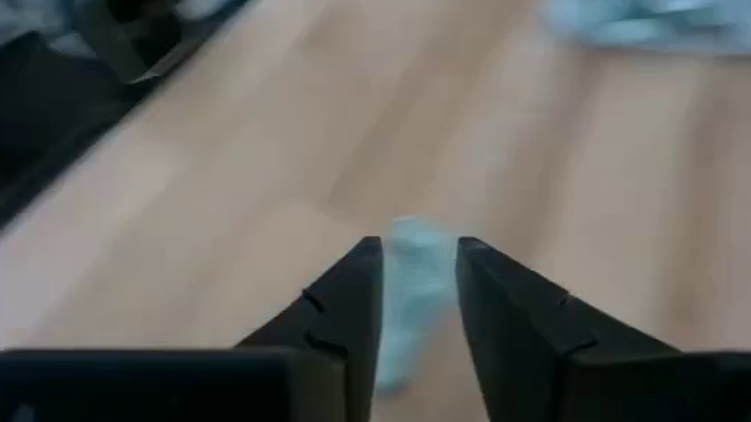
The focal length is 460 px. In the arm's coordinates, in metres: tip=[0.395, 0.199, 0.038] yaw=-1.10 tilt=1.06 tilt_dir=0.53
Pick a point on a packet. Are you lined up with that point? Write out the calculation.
Packet: pixel (411, 273)
Where the gripper would land if it went straight down: (421, 326)
Gap right in the picture ~ -0.002 m
Gap up in the picture ~ 0.018 m
Picture right, in the arm's axes = (cos(yaw), sin(yaw)) = (cos(-1.10), sin(-1.10)) = (0.454, -0.891)
Picture up, in the arm's axes = (-sin(yaw), cos(yaw)) = (0.891, 0.454)
Move = gap right * picture right + gap up * picture up = -0.002 * (0.454, -0.891) + 0.018 * (0.891, 0.454) = (0.015, 0.010) m
Target = tip + move = (0.395, 0.199) + (0.015, 0.010) = (0.410, 0.209) m
Length of the move = sqrt(0.015**2 + 0.010**2) = 0.018 m
Lined up (within 0.02 m)? 0.018 < 0.02, so yes
